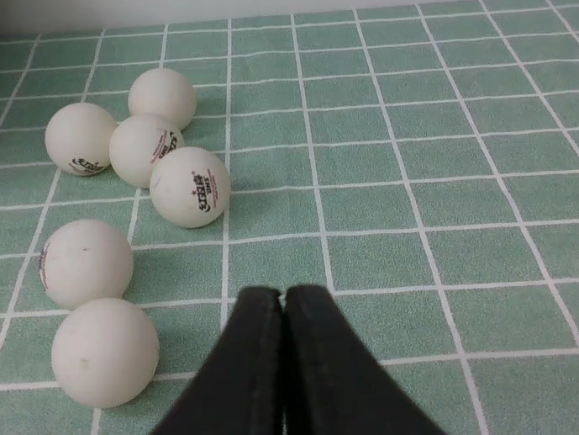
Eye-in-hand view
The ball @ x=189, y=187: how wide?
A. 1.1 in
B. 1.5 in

B.

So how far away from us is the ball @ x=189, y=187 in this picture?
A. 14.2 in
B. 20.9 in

A.

